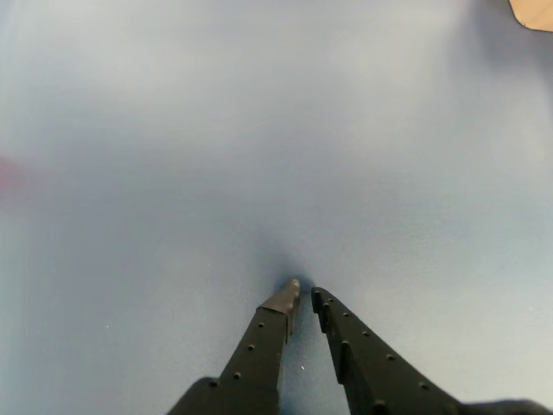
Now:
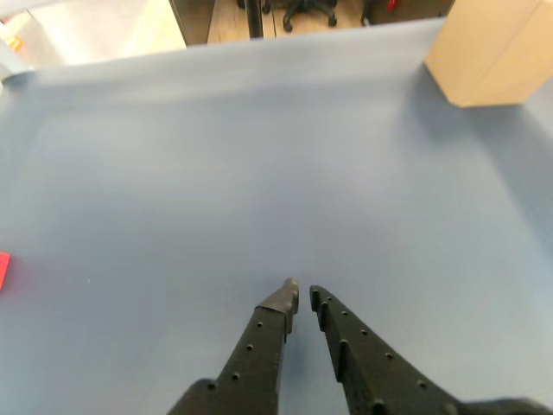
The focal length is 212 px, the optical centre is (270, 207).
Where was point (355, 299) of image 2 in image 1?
[360, 201]
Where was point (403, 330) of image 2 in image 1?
[406, 237]
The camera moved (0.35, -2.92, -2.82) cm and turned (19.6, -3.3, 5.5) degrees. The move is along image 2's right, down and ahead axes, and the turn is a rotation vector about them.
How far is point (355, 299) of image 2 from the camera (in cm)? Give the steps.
Same point in image 1: (360, 201)
Lens distortion: small
Without the rotation = (360, 201) rotated by (-19.6, 3.3, -5.5) degrees = (382, 266)
Shift in y = 266 − 299 = -33 px
Pixels from centre = 266 − 207 = 59 px
Depth = (focal length × move down − pixels from centre × move ahead) / shift = (212 × (-2.92) − 59 × (-2.82)) / (-33) = (-619.04 − (-166.38)) / (-33) = -452.66 / (-33) = 13.7 cm
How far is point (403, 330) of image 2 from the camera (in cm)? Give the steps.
Same point in image 1: (406, 237)
Lens distortion: small
Without the rotation = (406, 237) rotated by (-19.6, 3.3, -5.5) degrees = (447, 304)
Shift in x = 447 − 403 = 44 px
Pixels from centre = 447 − 270 = 177 px
Depth = (focal length × move right − pixels from centre × move ahead) / shift = (212 × 0.35 − 177 × (-2.82)) / 44 = (74.2 − (-499.14)) / 44 = 573.34 / 44 = 13.0 cm
